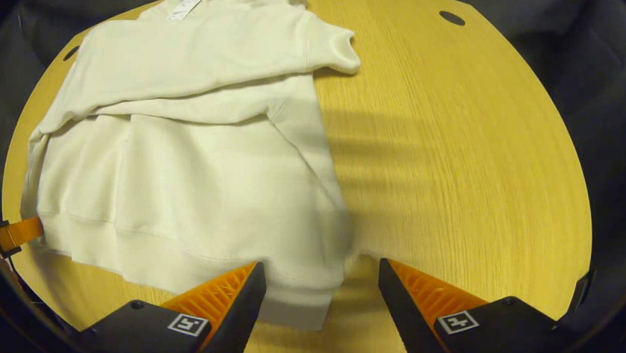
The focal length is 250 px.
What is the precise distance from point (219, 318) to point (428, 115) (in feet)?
0.851

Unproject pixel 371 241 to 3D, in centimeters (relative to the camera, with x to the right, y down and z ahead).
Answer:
(4.5, 5.8, 17.7)

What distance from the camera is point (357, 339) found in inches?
5.72

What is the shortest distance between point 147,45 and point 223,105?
0.195 m

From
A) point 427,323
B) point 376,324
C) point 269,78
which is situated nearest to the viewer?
point 427,323

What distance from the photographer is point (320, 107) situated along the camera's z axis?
0.220m

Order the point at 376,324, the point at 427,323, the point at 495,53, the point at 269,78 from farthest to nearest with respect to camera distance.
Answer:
the point at 495,53 > the point at 269,78 > the point at 376,324 > the point at 427,323

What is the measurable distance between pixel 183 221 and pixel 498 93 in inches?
16.20

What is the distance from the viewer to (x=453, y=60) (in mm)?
268

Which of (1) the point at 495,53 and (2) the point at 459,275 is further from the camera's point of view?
(1) the point at 495,53

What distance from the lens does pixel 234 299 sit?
0.101 metres

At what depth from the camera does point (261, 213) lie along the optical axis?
0.171m

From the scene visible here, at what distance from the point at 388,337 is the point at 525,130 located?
327 mm

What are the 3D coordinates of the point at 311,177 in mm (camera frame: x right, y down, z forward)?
(-1, 1, 185)

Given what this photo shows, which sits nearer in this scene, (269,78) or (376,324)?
(376,324)

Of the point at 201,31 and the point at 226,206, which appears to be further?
the point at 201,31

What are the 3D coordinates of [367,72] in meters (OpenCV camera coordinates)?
(0.061, -0.133, 0.243)

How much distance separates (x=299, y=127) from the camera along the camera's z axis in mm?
198

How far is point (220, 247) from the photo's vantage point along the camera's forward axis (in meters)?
0.158

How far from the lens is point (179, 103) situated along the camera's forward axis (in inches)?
7.45

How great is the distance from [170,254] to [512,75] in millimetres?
530

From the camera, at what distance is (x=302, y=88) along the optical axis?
0.696 feet

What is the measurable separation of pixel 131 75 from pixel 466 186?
0.379 metres
